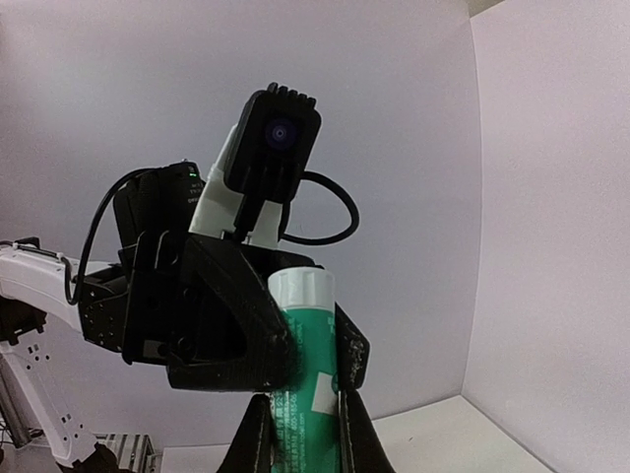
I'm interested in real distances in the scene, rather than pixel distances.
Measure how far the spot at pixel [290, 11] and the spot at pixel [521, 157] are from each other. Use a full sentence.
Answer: distance from the spot at pixel [290, 11] to the spot at pixel [521, 157] is roughly 50.9 cm
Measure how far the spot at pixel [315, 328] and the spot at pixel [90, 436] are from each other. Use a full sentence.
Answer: distance from the spot at pixel [315, 328] to the spot at pixel [90, 436] is roughly 48.3 cm
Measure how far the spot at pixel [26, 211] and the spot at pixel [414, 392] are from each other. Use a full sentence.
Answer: distance from the spot at pixel [26, 211] to the spot at pixel [414, 392] is roughly 89.3 cm
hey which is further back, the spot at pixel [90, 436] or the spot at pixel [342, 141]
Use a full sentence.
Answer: When the spot at pixel [90, 436] and the spot at pixel [342, 141] are compared by camera distance, the farther is the spot at pixel [342, 141].
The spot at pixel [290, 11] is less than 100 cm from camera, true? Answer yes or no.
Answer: Yes.
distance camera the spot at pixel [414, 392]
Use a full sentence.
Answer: Along the camera's viewing axis, the spot at pixel [414, 392] is 71.2 cm out.
